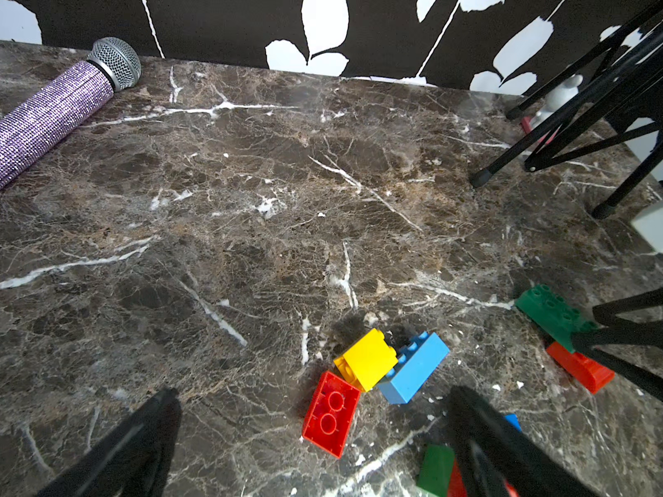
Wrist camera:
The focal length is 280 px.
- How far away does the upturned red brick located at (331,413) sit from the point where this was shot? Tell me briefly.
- The camera sees the upturned red brick located at (331,413) at a depth of 22.6 cm.
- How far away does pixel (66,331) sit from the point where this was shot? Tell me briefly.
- The camera sees pixel (66,331) at a depth of 21.2 cm.
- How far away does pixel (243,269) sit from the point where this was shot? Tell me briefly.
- The camera sees pixel (243,269) at a depth of 27.5 cm.
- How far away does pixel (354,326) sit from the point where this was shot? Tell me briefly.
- The camera sees pixel (354,326) at a depth of 28.1 cm.
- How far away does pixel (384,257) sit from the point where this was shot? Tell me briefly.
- The camera sees pixel (384,257) at a depth of 32.5 cm.
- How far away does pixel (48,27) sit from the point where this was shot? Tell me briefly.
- The camera sees pixel (48,27) at a depth of 34.1 cm.
